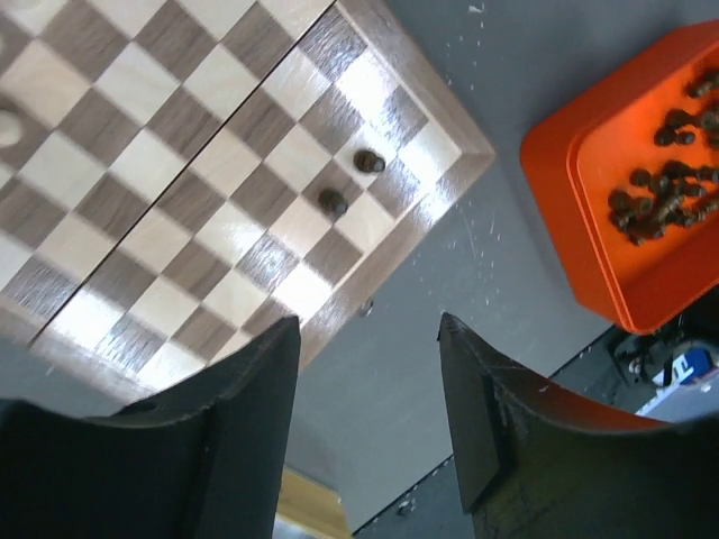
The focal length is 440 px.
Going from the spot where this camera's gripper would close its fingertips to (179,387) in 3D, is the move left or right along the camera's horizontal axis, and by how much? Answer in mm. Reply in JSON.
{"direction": "left", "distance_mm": 38}

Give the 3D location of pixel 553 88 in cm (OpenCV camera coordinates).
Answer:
(14.2, -13.8, 32.9)

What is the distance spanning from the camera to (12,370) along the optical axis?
0.907 feet

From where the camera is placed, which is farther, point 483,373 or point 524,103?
point 524,103

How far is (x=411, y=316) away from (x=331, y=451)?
0.135 metres

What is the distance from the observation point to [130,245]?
0.251m

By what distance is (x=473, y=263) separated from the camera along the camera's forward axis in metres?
0.354

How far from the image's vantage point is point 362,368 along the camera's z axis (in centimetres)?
35.4

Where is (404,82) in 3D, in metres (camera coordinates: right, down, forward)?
(0.025, -0.116, 0.270)

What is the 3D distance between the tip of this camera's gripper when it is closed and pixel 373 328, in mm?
198

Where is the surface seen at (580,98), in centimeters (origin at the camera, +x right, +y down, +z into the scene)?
(16.4, -13.1, 33.1)

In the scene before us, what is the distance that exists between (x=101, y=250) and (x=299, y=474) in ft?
0.774

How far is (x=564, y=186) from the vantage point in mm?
307

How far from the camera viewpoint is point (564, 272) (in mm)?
386

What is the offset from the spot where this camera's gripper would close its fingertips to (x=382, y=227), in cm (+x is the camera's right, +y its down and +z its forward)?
(1.1, -4.8, 14.6)

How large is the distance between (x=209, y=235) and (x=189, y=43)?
105 millimetres

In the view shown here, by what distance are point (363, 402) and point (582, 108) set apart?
0.921 feet

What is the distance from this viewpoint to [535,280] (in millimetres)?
379

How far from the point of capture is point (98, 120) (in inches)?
9.01

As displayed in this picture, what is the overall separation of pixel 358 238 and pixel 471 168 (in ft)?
0.301

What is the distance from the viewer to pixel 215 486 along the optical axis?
0.072 meters

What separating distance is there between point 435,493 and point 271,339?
1.209 ft

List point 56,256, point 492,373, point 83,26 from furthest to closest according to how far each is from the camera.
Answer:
point 56,256, point 83,26, point 492,373

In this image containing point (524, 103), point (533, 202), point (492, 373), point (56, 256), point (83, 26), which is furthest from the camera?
point (533, 202)

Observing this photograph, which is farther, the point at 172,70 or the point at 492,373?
the point at 172,70

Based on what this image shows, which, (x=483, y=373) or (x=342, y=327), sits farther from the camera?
(x=342, y=327)

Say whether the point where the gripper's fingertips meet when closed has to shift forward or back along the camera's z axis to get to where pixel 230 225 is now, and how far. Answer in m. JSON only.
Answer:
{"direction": "forward", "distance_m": 0.116}
